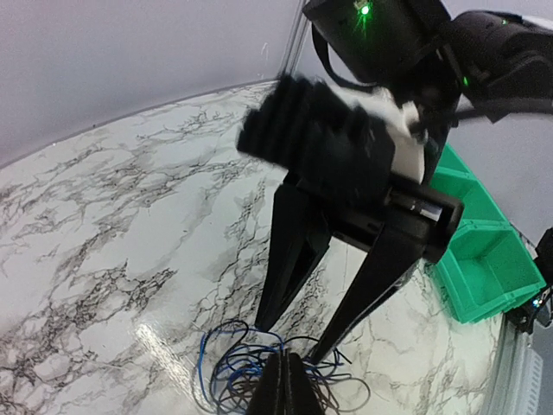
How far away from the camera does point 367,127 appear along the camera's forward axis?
0.228 feet

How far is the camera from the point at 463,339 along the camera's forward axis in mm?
312

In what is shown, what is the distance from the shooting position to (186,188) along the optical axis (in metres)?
0.378

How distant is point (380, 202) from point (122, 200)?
32.0cm

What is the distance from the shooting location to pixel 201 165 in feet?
1.363

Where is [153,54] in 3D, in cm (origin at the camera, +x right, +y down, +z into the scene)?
(-23.5, -29.2, 44.5)

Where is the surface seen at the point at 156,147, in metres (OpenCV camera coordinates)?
(-0.195, -0.103, 0.420)

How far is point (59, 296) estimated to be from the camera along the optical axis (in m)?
0.229

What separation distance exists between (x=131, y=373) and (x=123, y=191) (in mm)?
230

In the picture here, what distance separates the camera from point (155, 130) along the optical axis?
448mm

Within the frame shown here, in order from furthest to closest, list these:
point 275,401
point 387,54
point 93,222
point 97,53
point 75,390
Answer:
point 97,53 > point 93,222 > point 75,390 > point 387,54 > point 275,401

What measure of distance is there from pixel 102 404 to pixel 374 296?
9.38 inches

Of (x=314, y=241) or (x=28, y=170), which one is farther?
(x=28, y=170)

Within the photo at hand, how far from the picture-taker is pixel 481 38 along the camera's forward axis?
5.12 inches

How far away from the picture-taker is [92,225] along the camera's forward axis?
0.974 ft

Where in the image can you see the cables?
(233,372)

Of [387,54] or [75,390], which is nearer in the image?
[387,54]

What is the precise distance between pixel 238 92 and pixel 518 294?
64.7cm
